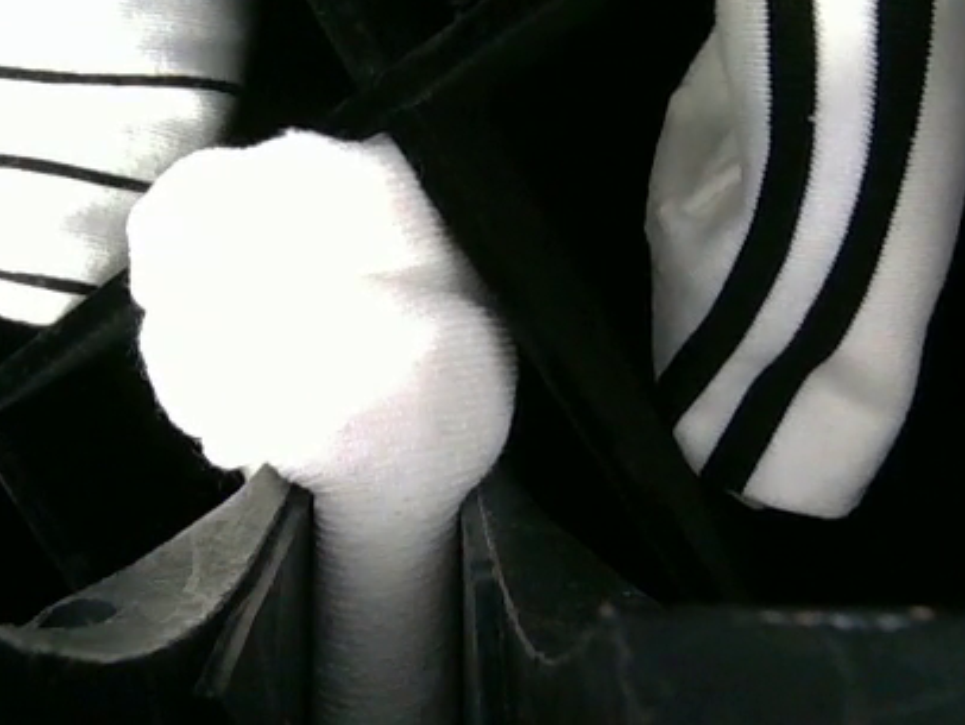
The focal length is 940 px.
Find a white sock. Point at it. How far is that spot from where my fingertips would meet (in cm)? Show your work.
Where the fingertips would meet: pixel (396, 442), depth ≈ 14.9 cm
White sock: pixel (324, 341), depth ≈ 11.3 cm
Ahead = object depth − fingertip depth = 11.3 − 14.9 = -3.6 cm
Right of the fingertips ≈ -0.7 cm
Down from the fingertips ≈ -1.7 cm
Total distance = √(ahead² + right² + down²) = √((-3.6)² + (-0.7)² + (-1.7)²) = 4.0 cm
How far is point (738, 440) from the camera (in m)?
0.133
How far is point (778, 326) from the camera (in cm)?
12.2
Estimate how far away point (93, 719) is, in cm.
4.9
